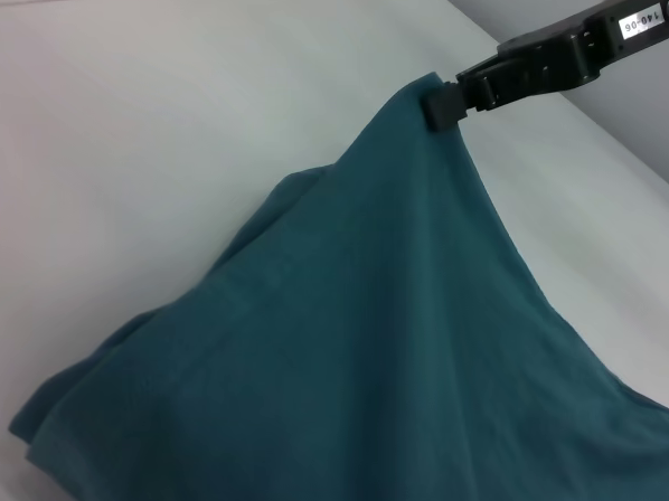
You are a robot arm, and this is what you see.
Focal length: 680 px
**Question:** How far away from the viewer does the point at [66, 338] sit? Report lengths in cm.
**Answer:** around 27.2 cm

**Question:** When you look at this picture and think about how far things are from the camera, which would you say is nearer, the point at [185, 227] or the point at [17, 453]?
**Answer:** the point at [17, 453]

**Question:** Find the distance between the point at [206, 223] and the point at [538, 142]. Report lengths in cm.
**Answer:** around 38.9 cm

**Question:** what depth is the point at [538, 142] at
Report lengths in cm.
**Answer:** around 63.6 cm

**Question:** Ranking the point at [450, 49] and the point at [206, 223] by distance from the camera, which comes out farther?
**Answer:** the point at [450, 49]

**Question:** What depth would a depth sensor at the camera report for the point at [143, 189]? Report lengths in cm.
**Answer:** around 35.0 cm

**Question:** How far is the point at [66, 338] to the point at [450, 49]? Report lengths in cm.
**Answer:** around 53.6 cm

